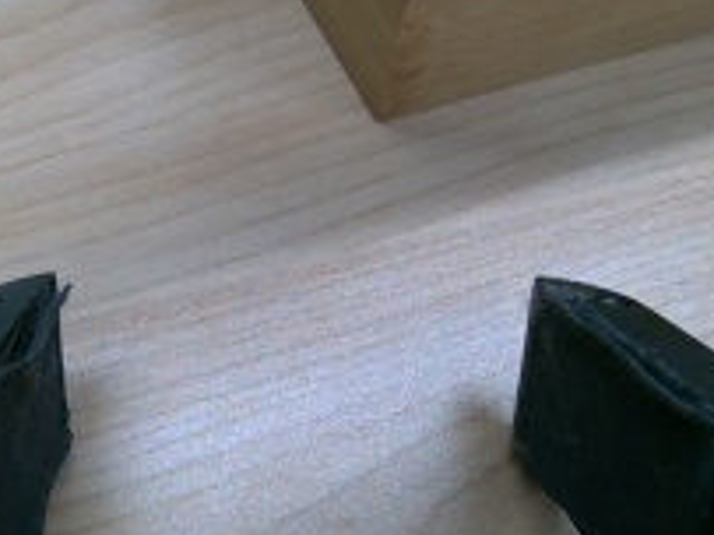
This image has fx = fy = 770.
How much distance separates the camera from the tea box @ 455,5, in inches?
Its depth is about 4.7in.
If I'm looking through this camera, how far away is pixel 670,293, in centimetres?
The camera is 12.5cm from pixel 670,293.
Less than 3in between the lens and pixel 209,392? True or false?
false
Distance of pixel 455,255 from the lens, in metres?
Approximately 0.123m.
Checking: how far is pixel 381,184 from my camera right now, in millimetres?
It's 128mm away.
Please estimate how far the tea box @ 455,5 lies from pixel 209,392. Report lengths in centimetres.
It's about 6.8cm.
